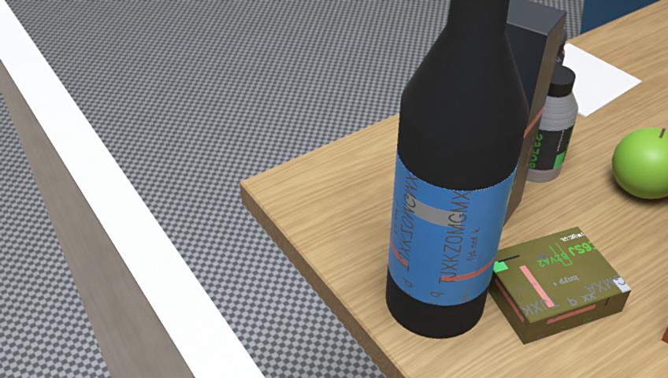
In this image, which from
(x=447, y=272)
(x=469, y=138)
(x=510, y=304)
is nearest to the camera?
(x=469, y=138)

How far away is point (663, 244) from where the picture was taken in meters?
0.603

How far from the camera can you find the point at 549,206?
2.083ft

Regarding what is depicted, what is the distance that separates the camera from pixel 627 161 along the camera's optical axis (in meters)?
0.616

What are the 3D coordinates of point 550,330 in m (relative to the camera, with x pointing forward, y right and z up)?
(0.530, 0.157, -0.103)

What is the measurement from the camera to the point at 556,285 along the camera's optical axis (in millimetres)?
536

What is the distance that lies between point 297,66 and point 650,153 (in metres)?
1.921

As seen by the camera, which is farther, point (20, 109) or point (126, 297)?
point (20, 109)

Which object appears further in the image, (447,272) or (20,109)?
(447,272)

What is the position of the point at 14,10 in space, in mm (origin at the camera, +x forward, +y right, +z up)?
(2716, -1189, 664)

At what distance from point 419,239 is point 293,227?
170 mm

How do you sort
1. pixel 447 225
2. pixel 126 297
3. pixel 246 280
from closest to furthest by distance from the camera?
pixel 126 297
pixel 447 225
pixel 246 280

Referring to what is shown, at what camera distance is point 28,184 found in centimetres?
202.8

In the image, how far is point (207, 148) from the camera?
214.1 cm

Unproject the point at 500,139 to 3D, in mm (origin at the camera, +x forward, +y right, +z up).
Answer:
(410, 94, 28)

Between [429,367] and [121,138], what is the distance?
1821mm

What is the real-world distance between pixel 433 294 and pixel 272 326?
1.223 m

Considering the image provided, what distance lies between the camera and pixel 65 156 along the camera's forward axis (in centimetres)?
34.4

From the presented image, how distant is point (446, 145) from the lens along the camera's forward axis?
0.411m

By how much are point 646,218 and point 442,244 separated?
254 millimetres

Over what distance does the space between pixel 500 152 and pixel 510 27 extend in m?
0.126

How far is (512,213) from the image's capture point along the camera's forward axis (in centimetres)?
62.7
